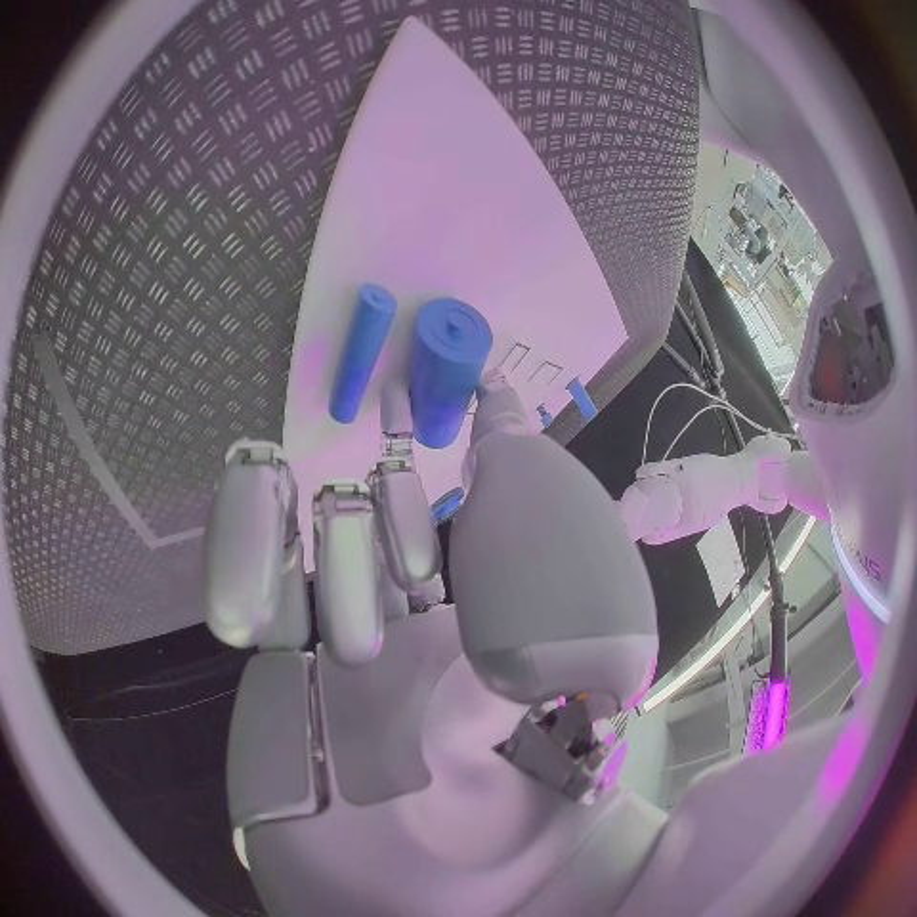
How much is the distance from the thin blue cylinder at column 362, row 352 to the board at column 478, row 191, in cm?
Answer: 6.6 centimetres
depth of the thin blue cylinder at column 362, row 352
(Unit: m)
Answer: 0.087 metres
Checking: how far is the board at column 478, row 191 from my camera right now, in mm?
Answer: 77 millimetres
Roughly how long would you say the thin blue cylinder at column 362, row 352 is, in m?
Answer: 0.050 metres
